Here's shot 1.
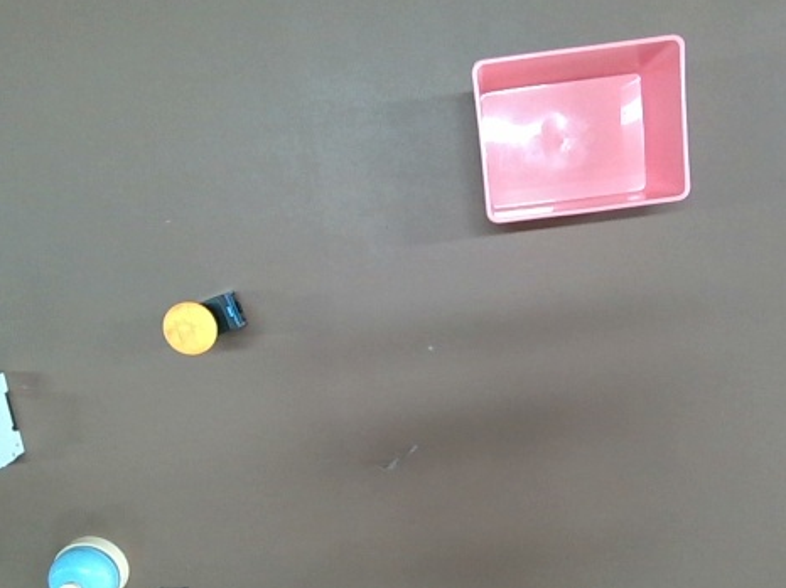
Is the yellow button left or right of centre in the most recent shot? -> Left
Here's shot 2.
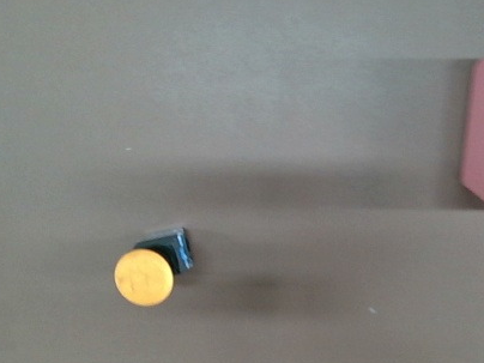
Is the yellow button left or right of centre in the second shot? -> Left
